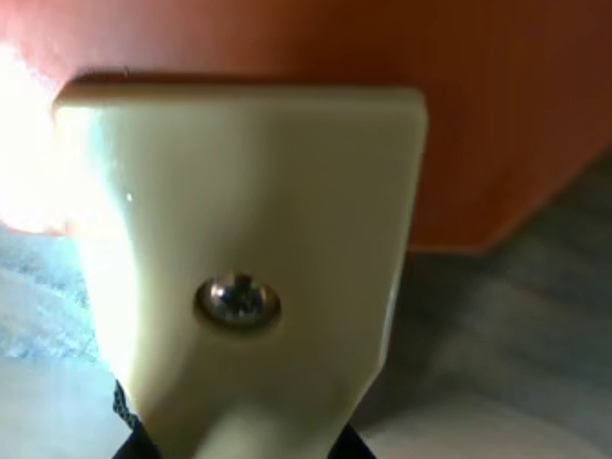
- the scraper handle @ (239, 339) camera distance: 3 inches
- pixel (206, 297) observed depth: 3 inches
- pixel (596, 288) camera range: 3 inches
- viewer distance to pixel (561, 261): 3 inches
